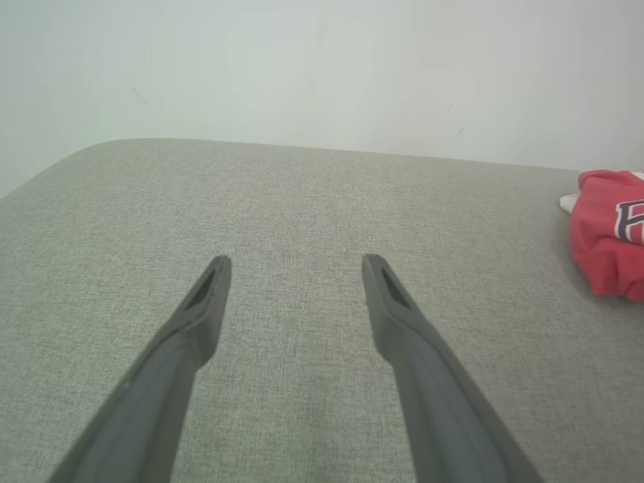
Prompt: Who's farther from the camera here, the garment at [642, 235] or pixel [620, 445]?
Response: The garment at [642, 235]

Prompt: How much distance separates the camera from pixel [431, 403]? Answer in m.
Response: ~0.066 m

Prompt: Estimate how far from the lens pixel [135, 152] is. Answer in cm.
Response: ~38.8 cm

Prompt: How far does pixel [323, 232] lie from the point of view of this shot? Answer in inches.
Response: ~10.6 in

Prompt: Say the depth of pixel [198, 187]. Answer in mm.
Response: ~316 mm

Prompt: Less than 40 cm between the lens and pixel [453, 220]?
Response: Yes

